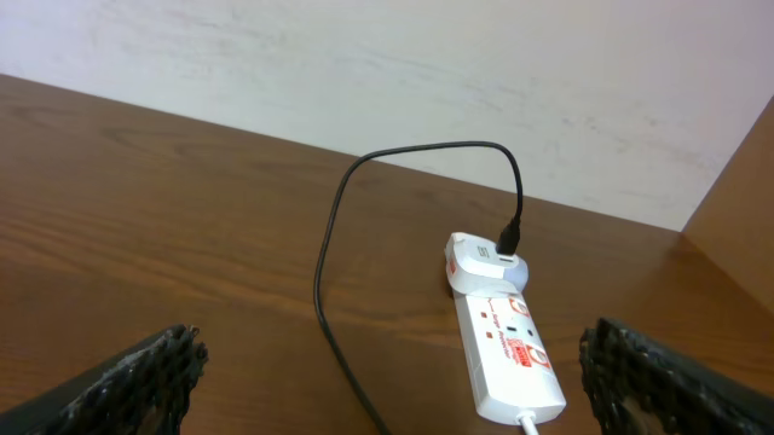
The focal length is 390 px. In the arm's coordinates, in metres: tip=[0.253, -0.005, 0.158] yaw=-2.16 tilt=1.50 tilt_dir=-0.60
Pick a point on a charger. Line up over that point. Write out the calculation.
Charger: at (509, 237)
Where the gripper would land: below the picture
Offset right in the picture ~ 0.133 m
Offset up in the picture ~ 0.238 m
Picture right, in the arm's axes = (cos(yaw), sin(yaw)) = (cos(-2.16), sin(-2.16)) = (-0.556, -0.831)
Picture up, in the arm's axes = (-sin(yaw), cos(yaw)) = (0.831, -0.556)
Move = offset right * picture right + offset up * picture up = 0.133 * (-0.556, -0.831) + 0.238 * (0.831, -0.556) = (0.124, -0.243) m
Goal = tip + move = (0.253, -0.005) + (0.124, -0.243) = (0.377, -0.248) m
Distance to move = sqrt(0.124**2 + (-0.243)**2) = 0.273 m
Lined up before the move (within 0.02 m)? 0.273 >= 0.02, so no
